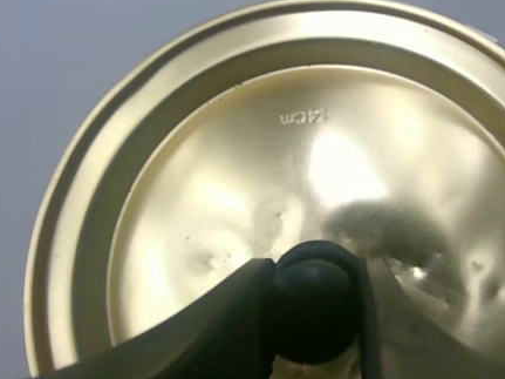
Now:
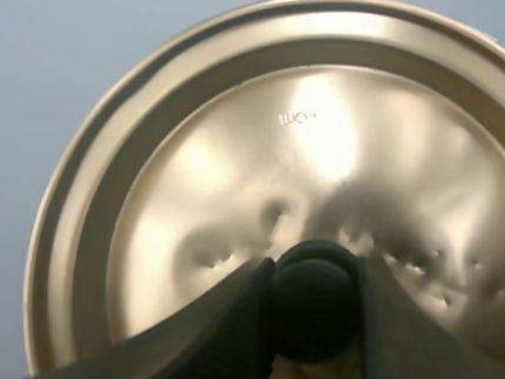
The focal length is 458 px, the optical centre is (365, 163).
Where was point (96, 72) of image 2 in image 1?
out of view
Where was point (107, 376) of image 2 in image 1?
on the gripper
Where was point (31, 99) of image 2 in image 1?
out of view
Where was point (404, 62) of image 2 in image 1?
moved
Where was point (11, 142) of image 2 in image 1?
out of view
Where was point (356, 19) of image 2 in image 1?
moved
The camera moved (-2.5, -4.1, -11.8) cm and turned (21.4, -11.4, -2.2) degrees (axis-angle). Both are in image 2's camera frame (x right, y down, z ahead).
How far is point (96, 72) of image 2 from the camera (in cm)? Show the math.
Match in image 1: out of view, so can't triangulate
Estimated depth ≈ 38.7 cm
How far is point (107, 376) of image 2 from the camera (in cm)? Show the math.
Match in image 1: it moves with the camera, so can't triangulate
Estimated depth ≈ 6.4 cm
